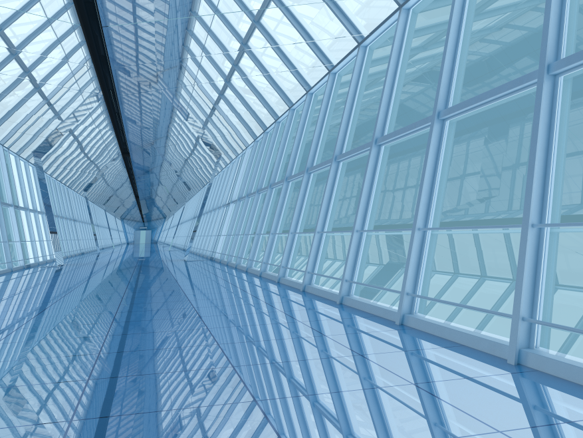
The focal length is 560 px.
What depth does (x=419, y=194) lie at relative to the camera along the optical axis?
652 centimetres

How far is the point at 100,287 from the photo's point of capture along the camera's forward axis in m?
12.5

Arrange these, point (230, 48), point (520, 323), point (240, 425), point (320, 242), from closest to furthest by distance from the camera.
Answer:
point (240, 425)
point (520, 323)
point (230, 48)
point (320, 242)

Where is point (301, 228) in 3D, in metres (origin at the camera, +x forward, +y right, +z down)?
(25.20, 0.43, 0.34)

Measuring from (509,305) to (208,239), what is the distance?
2400 cm

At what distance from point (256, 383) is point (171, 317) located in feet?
11.6

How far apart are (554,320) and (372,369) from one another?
42.2 meters

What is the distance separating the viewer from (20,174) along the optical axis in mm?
22676

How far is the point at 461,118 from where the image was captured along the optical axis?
39.1 meters

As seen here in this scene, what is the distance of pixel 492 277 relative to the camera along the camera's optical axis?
3871cm

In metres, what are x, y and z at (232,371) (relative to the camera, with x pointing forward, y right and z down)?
(4.56, -0.42, 1.04)

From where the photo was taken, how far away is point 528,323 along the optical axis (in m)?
4.47

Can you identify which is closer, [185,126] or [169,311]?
[169,311]

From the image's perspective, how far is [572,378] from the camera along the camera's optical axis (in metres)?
3.90

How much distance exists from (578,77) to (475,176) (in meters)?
16.5

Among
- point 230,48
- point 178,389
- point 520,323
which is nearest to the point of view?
point 178,389

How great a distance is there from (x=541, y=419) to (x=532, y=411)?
122 millimetres

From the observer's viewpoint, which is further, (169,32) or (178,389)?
(169,32)

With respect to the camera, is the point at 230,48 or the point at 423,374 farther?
the point at 230,48

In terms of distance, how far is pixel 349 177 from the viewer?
93.7ft

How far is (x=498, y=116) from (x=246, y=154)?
25026 mm

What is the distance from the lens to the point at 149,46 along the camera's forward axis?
26.9 feet

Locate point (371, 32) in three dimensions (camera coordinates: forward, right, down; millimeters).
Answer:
(9937, 1488, -3357)
